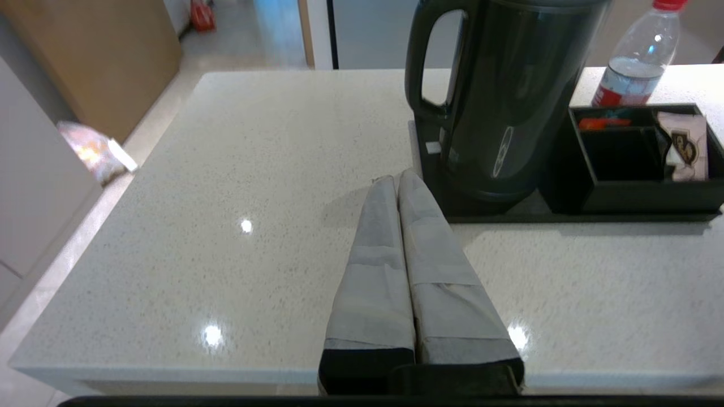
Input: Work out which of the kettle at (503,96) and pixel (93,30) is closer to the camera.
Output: the kettle at (503,96)
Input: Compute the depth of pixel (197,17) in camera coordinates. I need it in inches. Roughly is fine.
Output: 122 inches
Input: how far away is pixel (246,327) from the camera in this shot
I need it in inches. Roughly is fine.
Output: 15 inches
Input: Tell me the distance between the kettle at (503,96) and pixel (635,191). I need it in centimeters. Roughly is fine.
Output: 20 centimeters
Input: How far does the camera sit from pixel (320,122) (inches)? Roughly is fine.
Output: 25 inches
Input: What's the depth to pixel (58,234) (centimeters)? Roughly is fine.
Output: 152 centimeters
